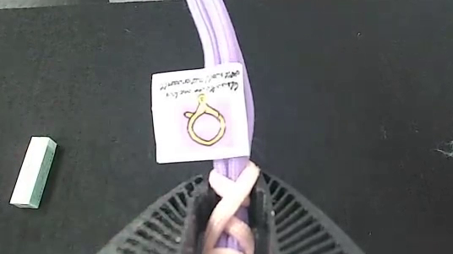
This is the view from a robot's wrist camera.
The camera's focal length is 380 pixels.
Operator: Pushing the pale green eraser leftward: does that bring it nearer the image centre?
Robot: no
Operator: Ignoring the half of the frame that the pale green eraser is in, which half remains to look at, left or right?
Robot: right
